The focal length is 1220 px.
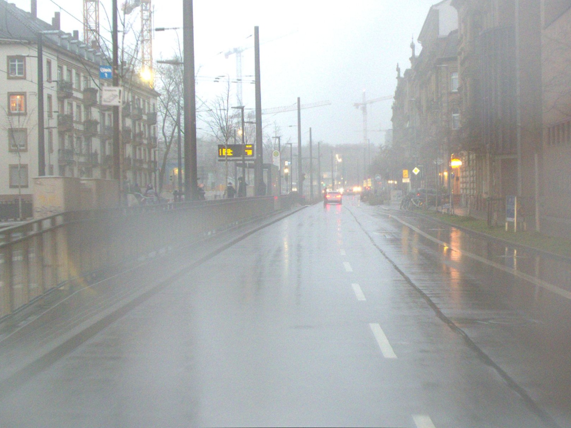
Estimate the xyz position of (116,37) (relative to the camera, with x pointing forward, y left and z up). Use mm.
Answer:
(19649, 2705, 2817)

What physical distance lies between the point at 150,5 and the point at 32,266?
26.7 ft

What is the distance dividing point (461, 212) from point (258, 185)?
16664 mm

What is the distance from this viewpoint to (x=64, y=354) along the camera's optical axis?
11178 millimetres

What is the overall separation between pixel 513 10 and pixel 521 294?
150 ft

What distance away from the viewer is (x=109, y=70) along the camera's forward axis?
19.5 meters

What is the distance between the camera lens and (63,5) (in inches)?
769

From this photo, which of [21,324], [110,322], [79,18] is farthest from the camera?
[79,18]

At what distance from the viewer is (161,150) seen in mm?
19774

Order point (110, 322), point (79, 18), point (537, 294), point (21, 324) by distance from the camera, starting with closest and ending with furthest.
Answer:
1. point (21, 324)
2. point (110, 322)
3. point (79, 18)
4. point (537, 294)

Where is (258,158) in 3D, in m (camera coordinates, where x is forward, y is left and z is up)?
(56.23, 1.21, 2.56)

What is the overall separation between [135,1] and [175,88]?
59.8 inches

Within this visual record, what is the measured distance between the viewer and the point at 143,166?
64.8 ft

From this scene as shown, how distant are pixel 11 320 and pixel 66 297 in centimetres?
292

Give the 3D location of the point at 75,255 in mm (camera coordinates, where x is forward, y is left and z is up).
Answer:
(14697, 2520, -491)

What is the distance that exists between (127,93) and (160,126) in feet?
2.44

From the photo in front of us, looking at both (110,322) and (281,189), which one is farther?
(281,189)

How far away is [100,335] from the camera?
1262 centimetres

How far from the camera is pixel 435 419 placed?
336 inches

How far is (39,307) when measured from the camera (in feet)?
41.5

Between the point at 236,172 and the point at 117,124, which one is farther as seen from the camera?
the point at 236,172

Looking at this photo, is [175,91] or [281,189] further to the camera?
[281,189]

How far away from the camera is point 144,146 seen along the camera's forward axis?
65.1ft
